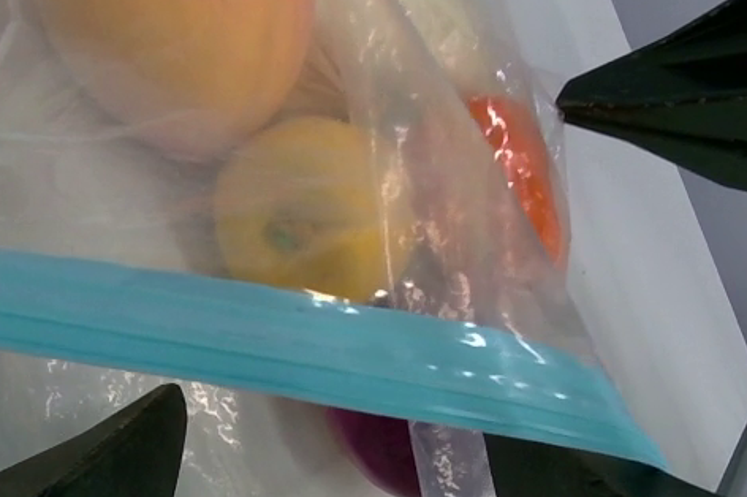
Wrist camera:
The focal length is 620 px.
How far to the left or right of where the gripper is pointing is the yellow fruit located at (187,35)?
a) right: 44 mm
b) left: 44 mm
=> b)
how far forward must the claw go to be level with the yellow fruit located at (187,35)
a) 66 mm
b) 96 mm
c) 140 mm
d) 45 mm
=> b)
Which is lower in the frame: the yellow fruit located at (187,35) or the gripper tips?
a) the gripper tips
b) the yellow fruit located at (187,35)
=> a)
